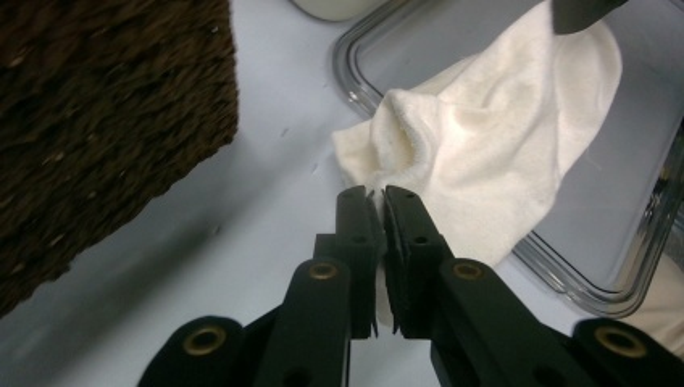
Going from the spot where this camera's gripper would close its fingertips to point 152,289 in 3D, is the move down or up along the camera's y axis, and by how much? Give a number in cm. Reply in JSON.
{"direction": "down", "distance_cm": 2.8}

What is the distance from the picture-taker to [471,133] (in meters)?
0.118

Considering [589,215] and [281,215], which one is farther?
[589,215]

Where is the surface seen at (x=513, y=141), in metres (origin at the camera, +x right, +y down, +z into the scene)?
(0.058, -0.018, 0.118)

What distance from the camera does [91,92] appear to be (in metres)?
0.080

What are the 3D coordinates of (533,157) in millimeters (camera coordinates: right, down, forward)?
(68, -13, 124)

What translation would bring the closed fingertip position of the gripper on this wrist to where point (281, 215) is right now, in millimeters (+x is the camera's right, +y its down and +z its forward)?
(-36, 2, 35)

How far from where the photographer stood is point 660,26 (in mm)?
274

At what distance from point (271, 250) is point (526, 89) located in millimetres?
113

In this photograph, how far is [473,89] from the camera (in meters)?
0.126

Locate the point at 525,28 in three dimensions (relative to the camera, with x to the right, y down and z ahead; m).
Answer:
(0.067, -0.061, 0.128)

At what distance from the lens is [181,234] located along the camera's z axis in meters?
0.136

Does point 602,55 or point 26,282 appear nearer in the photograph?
point 26,282

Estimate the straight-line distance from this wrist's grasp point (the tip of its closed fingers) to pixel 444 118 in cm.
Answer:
4.1

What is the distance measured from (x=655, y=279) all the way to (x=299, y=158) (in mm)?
226

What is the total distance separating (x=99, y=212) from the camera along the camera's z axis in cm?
11.2

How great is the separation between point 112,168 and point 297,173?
72 mm

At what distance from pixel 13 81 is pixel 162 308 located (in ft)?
0.289

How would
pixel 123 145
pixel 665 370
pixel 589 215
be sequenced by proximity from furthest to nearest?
1. pixel 589 215
2. pixel 123 145
3. pixel 665 370

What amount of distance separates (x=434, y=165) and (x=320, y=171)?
65 mm

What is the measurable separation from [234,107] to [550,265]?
0.162 m

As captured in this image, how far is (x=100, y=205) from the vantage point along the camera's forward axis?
0.111 metres

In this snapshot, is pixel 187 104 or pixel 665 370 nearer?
pixel 665 370

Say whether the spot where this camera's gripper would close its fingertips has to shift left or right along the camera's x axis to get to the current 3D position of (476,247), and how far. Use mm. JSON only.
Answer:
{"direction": "right", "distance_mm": 32}

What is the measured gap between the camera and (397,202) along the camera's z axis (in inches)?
3.46

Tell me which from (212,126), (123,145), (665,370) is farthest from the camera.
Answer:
(212,126)

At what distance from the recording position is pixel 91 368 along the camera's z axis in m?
0.115
